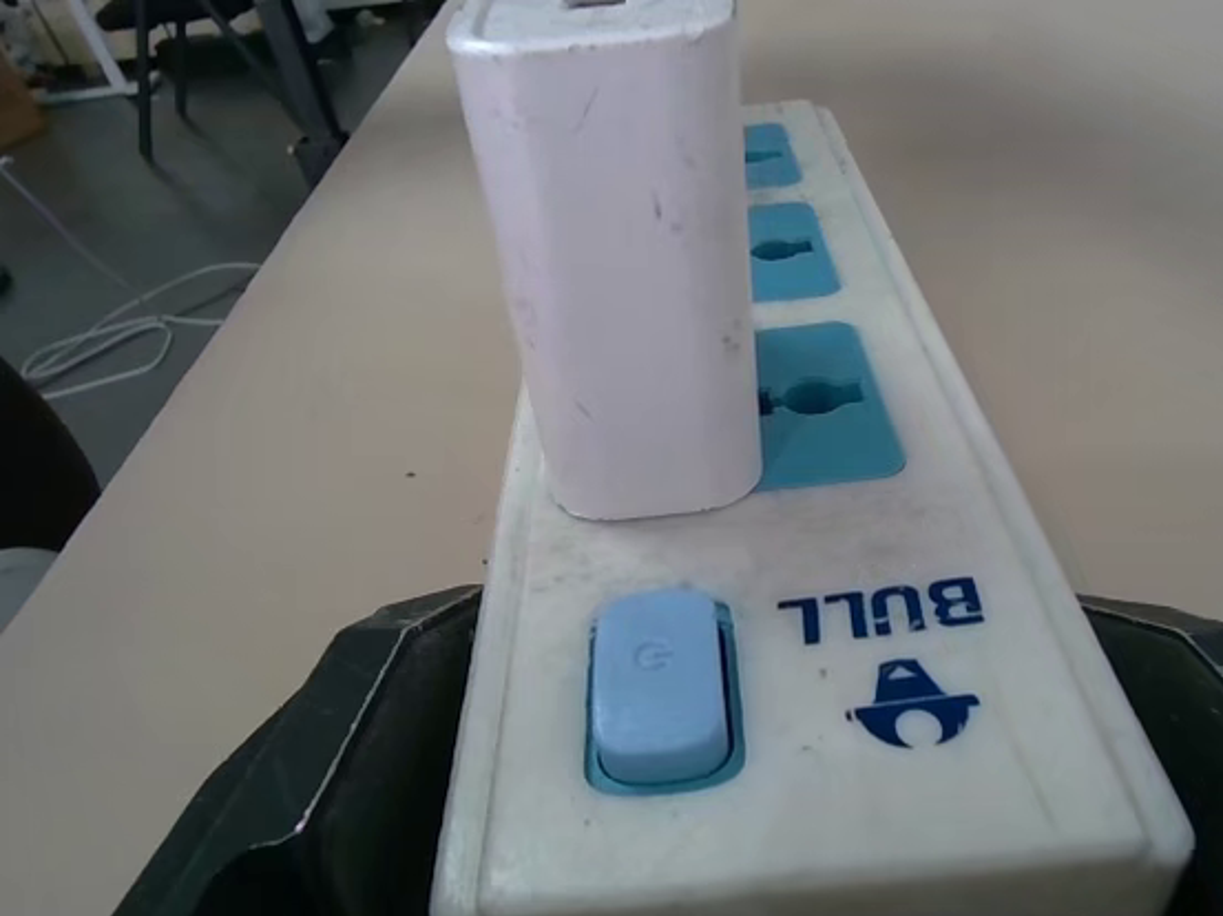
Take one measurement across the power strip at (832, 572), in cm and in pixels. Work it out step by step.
True span ≈ 5.7 cm
Endpoints: (501, 513), (1082, 617)
Span in pixels = √((1082 - 501)² + (617 - 513)²) = 590 px
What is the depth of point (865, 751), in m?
0.067
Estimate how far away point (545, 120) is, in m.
0.065
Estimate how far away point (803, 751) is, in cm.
6.8
